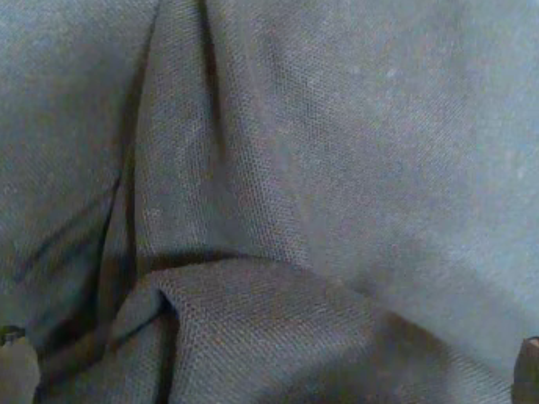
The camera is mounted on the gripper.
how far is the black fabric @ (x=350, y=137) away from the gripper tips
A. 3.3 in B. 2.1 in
A

